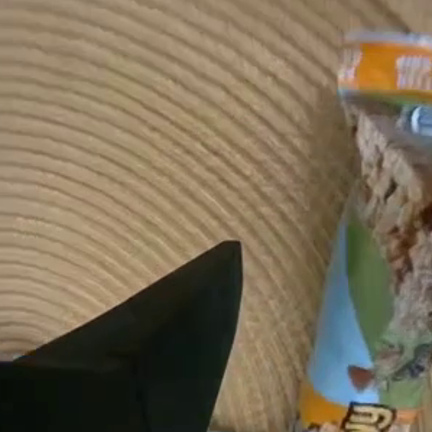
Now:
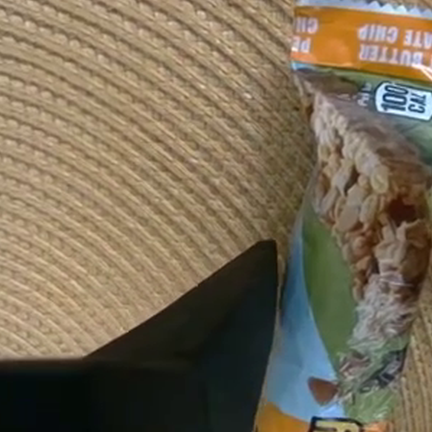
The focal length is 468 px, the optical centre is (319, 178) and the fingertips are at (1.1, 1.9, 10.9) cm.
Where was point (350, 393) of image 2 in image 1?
[384, 381]
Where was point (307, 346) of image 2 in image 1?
[347, 336]
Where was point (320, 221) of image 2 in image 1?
[362, 225]
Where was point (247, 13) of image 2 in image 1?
[298, 44]
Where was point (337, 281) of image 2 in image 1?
[376, 278]
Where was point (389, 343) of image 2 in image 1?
[420, 336]
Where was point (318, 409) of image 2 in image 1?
[356, 395]
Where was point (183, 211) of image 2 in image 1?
[237, 216]
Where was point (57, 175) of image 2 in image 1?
[125, 183]
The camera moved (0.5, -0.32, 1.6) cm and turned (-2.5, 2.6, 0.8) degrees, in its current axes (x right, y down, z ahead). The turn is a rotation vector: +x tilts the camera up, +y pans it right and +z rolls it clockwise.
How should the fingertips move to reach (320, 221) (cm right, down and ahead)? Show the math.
In image 1: (362, 225)
Lens distortion: small
Without the rotation = (362, 225) rotated by (2.5, -2.6, -0.8) degrees = (341, 204)
Disparity in x = 341 - 320 = 21 px
Pixels from centre = 341 - 319 = 22 px
Depth = (focal length × move right - pixels from centre × move ahead) / disparity = (468 × 0.5 - 22 × 1.6) / 21 = (234 - 35.2) / 21 = 198.8 / 21 = 9.5 cm
Right of the camera = (x - centre x) × depth / focal length = (320 - 319) × 9.5 / 468 = 0.0 cm
Down from the camera = (y - centre y) × depth / focal length = (221 - 178) × 9.5 / 468 = 0.9 cm
From the fingertips = (right, down, depth) - fingertips = (0.0, 0.9, 9.5) - (1.1, 1.9, 10.9) = (-1.1, -1.0, -1.4) cm
Between the fingers? maybe
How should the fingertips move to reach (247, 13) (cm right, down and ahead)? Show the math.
In image 1: (298, 44)
Lens distortion: small
Without the rotation = (298, 44) rotated by (2.5, -2.6, -0.8) degrees = (274, 22)
Disparity in x = 274 - 247 = 27 px
Pixels from centre = 274 - 319 = -45 px
Depth = (focal length × move right - pixels from centre × move ahead) / disparity = (468 × 0.5 - (-45) × 1.6) / 27 = (234 - (-72)) / 27 = 306 / 27 = 11.3 cm
Right of the camera = (x - centre x) × depth / focal length = (247 - 319) × 11.3 / 468 = -1.7 cm
Down from the camera = (y - centre y) × depth / focal length = (13 - 178) × 11.3 / 468 = -4.0 cm
From the fingertips = (right, down, depth) - fingertips = (-1.7, -4.0, 11.3) - (1.1, 1.9, 10.9) = (-2.8, -5.9, 0.4) cm
Between the fingers? no
